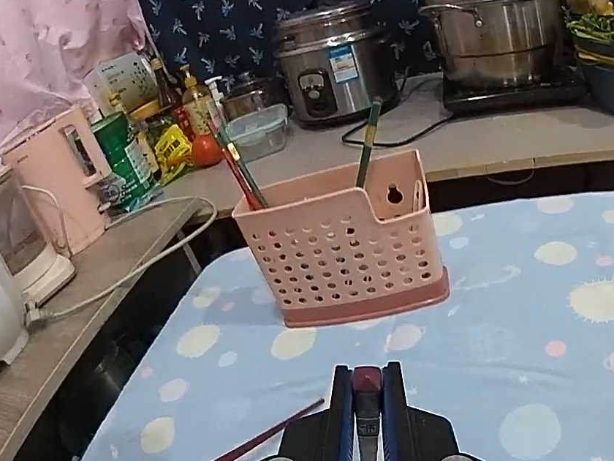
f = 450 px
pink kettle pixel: 63,173
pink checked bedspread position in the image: No pink checked bedspread in view.
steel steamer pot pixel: 487,4
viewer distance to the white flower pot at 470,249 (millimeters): White flower pot not visible.
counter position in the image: 513,129
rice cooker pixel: 334,63
